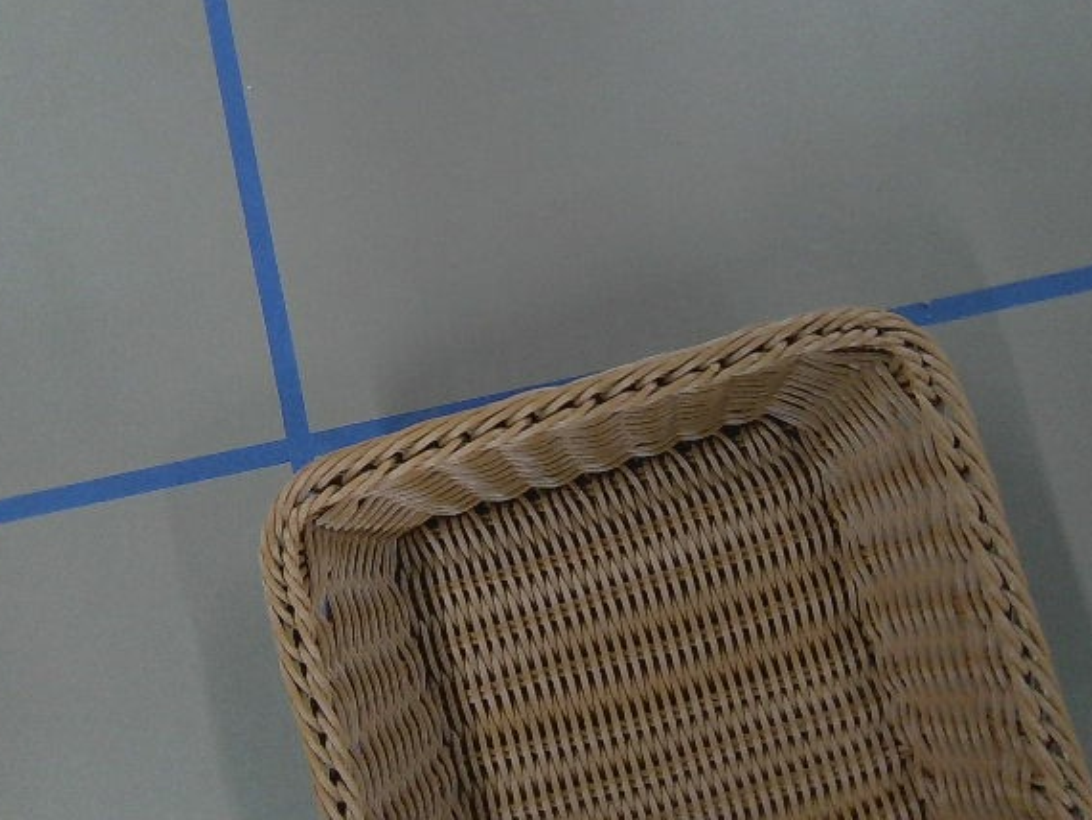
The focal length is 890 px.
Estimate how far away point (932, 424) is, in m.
0.302
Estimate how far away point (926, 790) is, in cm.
33.5
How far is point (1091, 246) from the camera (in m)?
0.374
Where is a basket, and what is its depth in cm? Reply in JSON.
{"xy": [704, 581], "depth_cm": 35.0}
